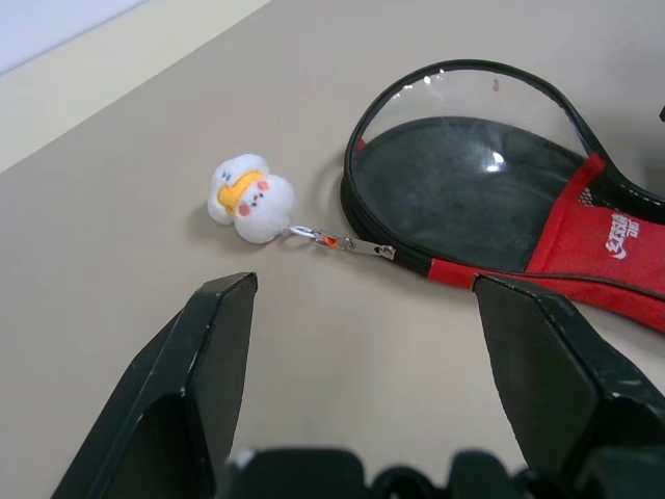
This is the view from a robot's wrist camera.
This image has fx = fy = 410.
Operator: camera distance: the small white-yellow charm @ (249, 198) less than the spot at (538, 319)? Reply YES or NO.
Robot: NO
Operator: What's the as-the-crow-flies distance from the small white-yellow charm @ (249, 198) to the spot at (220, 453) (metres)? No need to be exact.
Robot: It comes to 0.19 metres.
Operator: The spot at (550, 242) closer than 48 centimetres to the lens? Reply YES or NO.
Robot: YES
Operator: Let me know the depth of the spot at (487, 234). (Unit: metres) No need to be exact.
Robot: About 0.25 metres.
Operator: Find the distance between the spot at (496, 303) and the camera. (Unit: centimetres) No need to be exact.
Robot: It's roughly 9 centimetres from the lens.
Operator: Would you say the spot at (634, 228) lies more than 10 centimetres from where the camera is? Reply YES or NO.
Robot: YES
